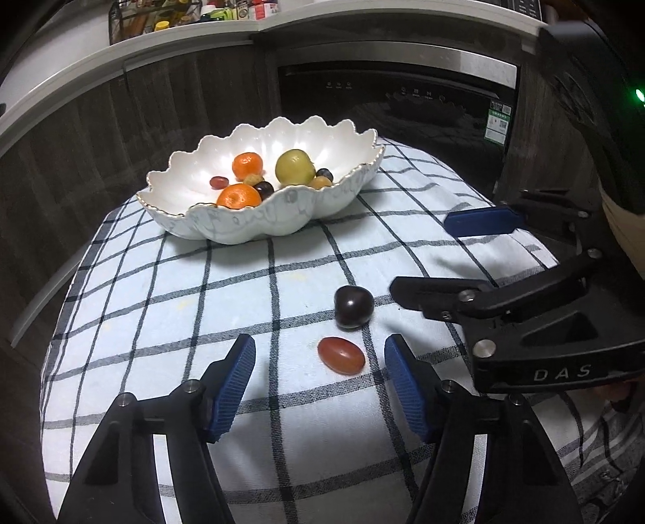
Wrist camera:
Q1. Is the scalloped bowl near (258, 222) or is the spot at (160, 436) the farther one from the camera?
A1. The farther one is the scalloped bowl near (258, 222).

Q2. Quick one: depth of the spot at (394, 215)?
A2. Roughly 24.5 centimeters from the viewpoint.

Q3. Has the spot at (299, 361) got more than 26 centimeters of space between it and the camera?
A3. No.

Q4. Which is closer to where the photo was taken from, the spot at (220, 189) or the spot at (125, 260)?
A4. It's the spot at (125, 260).

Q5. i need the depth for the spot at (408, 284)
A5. It's about 11.4 centimeters away.

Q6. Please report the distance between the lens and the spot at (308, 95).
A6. Somewhere near 52.4 centimeters.

